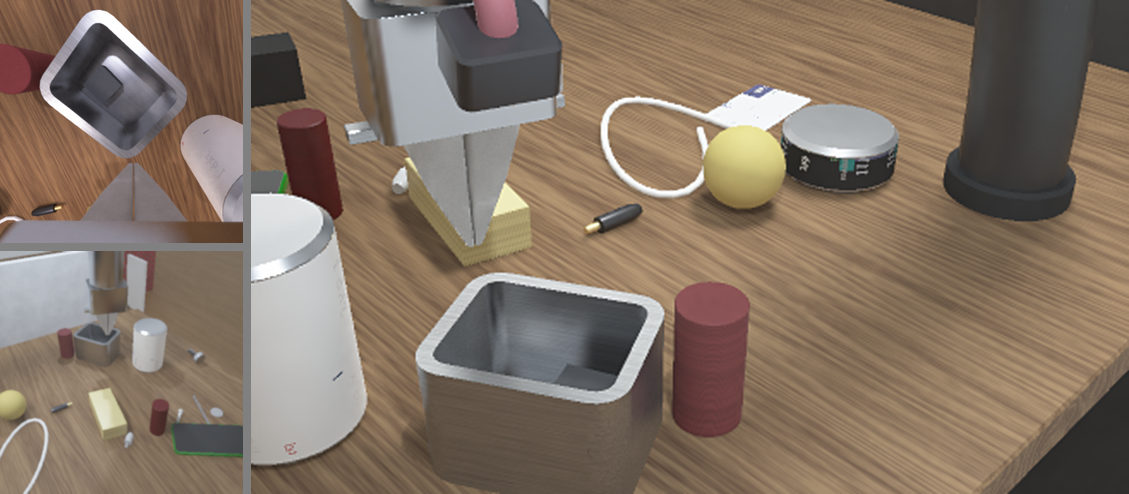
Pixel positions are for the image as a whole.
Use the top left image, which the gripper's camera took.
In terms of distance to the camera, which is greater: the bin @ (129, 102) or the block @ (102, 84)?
The bin is farther.
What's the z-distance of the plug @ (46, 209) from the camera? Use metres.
The depth is 0.236 m.
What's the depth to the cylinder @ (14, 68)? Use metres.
0.124 m from the camera.
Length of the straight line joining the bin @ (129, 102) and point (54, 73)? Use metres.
I'd say 0.090 m.
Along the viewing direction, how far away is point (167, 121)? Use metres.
About 0.132 m from the camera.
